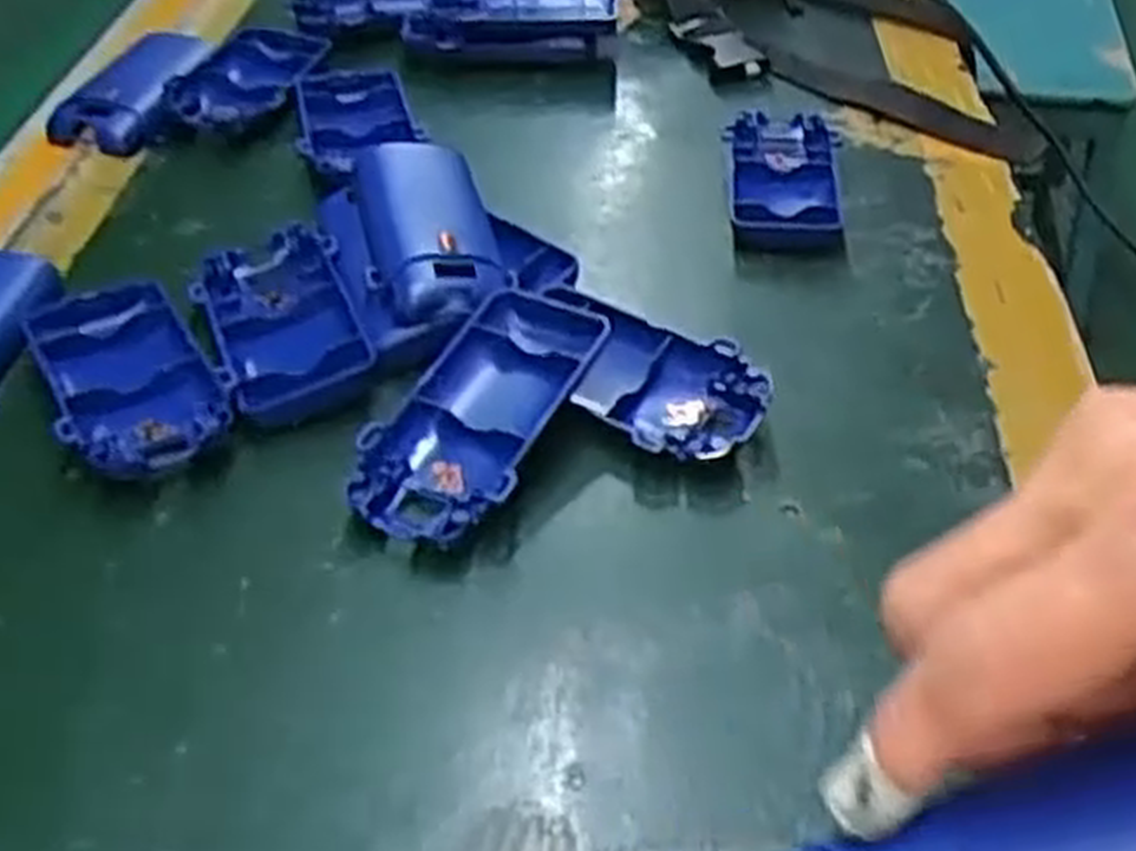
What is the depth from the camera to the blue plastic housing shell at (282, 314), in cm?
43.2
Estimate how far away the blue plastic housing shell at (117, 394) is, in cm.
41.3
